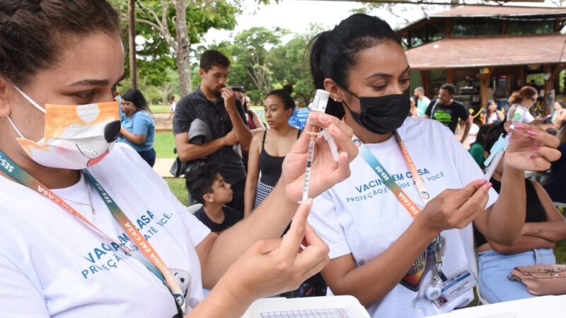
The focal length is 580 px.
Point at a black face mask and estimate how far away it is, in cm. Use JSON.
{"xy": [382, 112], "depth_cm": 107.4}
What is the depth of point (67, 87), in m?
0.761
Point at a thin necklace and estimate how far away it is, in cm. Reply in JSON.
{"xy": [84, 203], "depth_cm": 81.5}
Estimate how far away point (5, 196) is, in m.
0.735
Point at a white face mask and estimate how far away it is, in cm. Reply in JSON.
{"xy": [73, 134], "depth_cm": 78.7}
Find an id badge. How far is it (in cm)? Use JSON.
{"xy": [455, 287], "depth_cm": 102.8}
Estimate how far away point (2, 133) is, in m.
0.774
